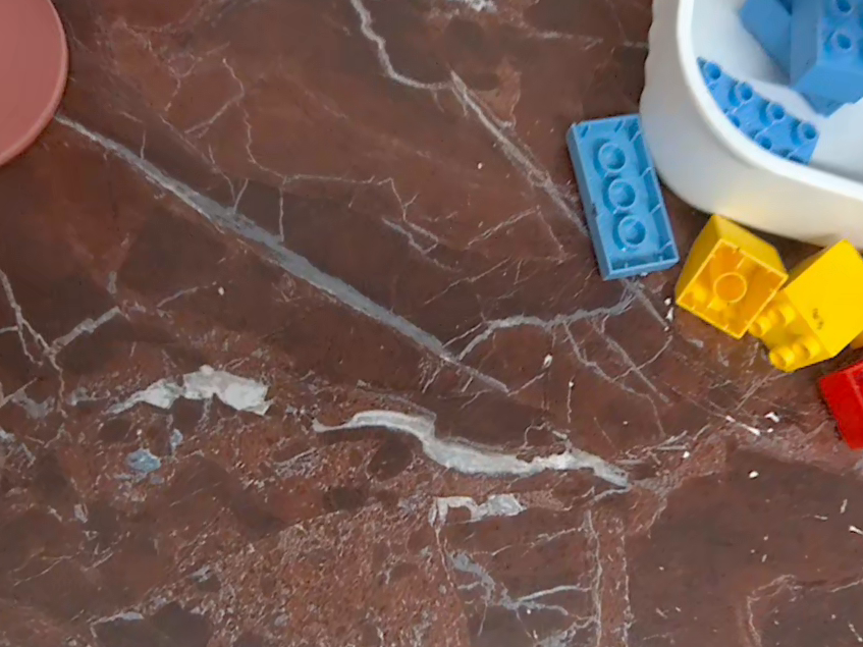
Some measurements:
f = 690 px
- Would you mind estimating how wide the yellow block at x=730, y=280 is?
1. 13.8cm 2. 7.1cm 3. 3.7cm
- 3
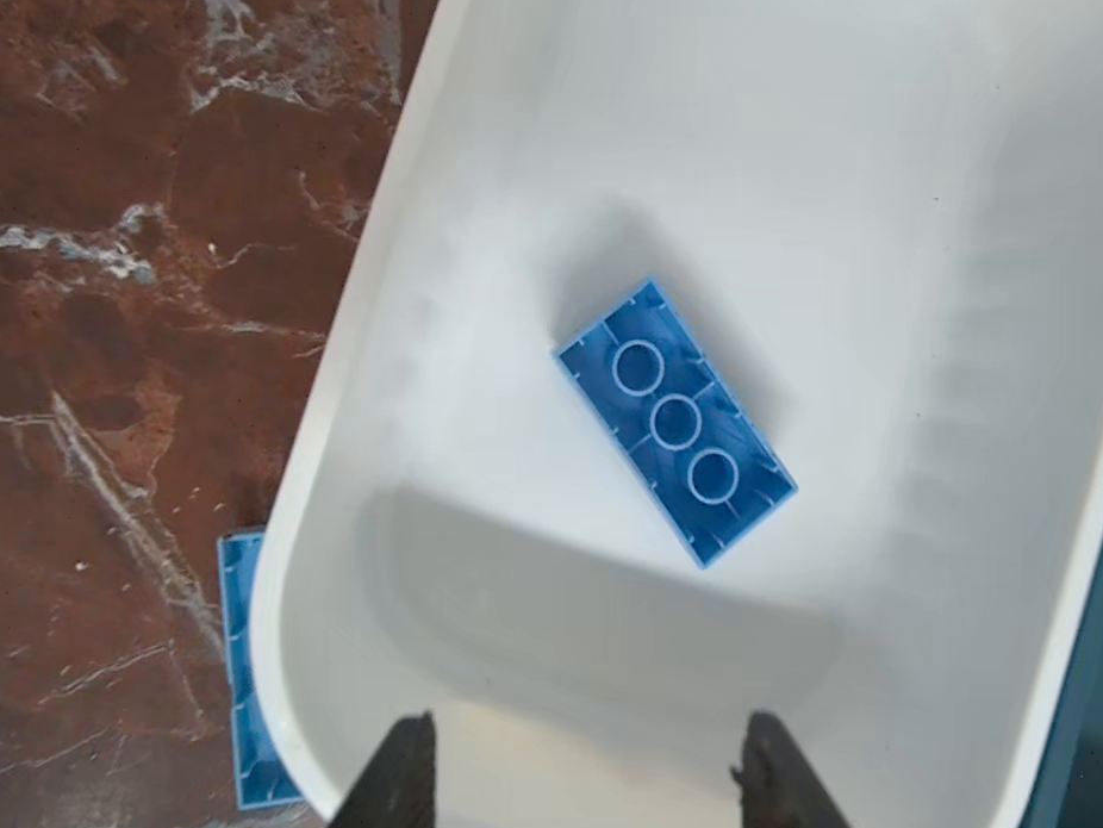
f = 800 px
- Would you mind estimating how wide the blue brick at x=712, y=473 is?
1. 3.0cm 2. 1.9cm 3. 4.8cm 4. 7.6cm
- 1
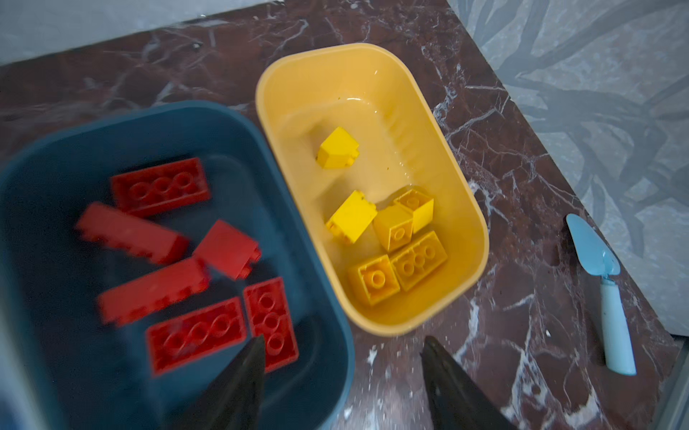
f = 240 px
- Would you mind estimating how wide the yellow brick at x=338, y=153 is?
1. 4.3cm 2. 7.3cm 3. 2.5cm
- 1
